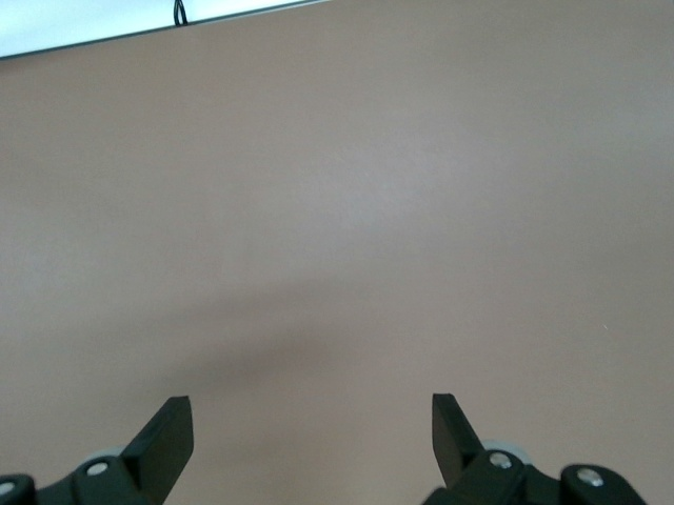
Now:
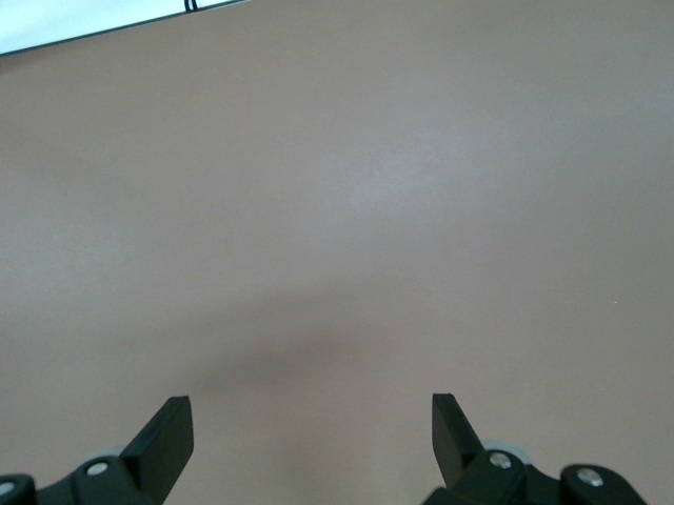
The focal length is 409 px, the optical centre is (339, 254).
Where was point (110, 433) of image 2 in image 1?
hidden
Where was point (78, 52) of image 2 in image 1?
[58, 63]
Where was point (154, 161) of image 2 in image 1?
[139, 179]
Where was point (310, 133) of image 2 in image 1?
[303, 153]
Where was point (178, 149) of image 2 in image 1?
[165, 168]
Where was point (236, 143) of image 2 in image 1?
[226, 162]
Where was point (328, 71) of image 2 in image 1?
[322, 90]
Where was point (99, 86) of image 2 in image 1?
[80, 100]
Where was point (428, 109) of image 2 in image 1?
[423, 132]
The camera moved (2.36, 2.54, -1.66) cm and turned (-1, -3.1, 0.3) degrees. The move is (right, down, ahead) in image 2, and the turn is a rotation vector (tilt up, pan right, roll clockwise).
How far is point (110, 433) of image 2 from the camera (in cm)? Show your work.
Match in image 1: hidden, so can't triangulate
Depth by eye ≈ 67.4 cm
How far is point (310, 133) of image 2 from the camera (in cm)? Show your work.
Match in image 1: (303, 153)
Lens distortion: small
With the camera's turn undone = (303, 153) rotated by (1, 3.1, -0.3) degrees = (325, 146)
Parallax in x = 325 - 310 = 15 px
Pixels from centre = 325 - 339 = -14 px
Depth = (focal length · move right - pixels from centre · move ahead) / parallax = (409 · 2.36 - (-14) · (-1.66)) / 15 = (965.24 - 23.24) / 15 = 942 / 15 = 62.8 cm
